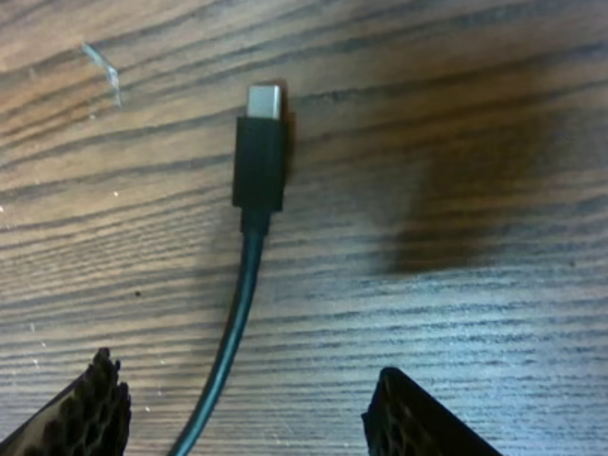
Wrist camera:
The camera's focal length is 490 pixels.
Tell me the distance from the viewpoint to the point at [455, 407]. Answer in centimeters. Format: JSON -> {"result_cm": 12.7}
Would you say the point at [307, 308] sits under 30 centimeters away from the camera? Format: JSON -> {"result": true}
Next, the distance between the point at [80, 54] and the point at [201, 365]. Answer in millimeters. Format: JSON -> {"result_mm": 90}
